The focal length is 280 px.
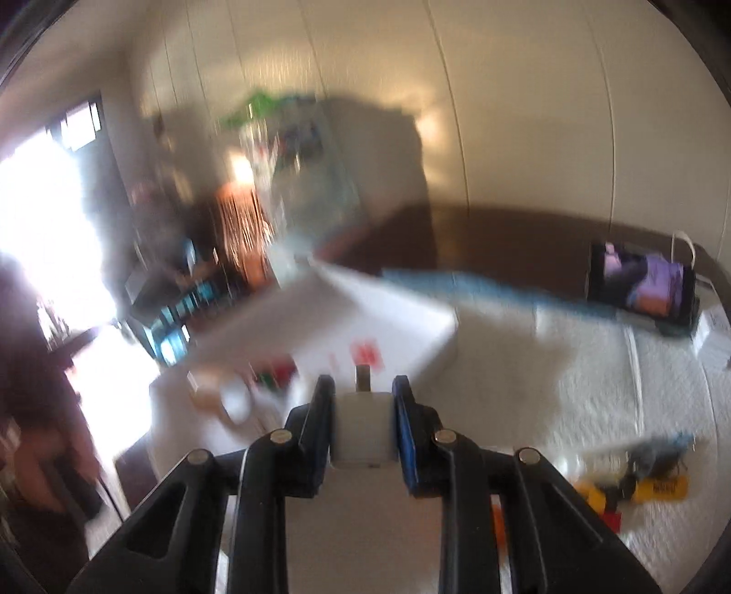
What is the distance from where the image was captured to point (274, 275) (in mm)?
920

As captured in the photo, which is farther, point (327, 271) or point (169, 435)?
point (327, 271)

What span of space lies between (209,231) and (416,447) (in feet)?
5.662

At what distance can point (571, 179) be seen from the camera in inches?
18.20

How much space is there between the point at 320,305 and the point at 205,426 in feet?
0.711

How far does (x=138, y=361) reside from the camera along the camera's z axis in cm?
160.8

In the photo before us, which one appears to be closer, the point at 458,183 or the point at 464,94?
the point at 464,94

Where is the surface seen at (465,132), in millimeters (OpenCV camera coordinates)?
(249, -433, 555)

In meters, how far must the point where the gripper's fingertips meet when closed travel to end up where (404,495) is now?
0.100

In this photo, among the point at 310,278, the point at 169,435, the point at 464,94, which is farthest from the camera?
the point at 464,94

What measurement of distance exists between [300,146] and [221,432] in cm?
66.8

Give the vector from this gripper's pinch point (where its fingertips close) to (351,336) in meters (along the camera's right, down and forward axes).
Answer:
(-0.014, -0.007, 0.185)

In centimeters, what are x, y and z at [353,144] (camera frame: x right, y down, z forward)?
(-3.0, -50.5, 75.2)

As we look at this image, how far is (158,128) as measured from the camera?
137.7 centimetres

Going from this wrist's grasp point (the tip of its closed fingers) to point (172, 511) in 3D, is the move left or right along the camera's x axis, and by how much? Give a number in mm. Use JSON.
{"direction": "left", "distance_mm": 51}

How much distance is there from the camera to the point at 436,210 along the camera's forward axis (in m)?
0.634

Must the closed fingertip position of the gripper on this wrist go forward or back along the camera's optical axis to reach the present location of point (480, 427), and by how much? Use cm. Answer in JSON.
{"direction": "forward", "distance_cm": 6.1}

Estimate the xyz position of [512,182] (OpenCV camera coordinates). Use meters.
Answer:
(0.362, -0.309, 0.565)

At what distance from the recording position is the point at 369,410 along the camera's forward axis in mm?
100

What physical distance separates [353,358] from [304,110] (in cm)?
66.1

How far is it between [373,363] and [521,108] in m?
0.634

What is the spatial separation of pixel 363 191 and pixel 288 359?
0.692m

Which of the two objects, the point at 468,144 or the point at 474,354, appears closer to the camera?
the point at 474,354

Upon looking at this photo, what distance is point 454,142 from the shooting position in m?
0.589

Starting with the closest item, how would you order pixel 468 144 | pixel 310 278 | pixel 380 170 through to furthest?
pixel 310 278 → pixel 468 144 → pixel 380 170

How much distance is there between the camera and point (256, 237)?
45.60 inches

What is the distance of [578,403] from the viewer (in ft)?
0.571
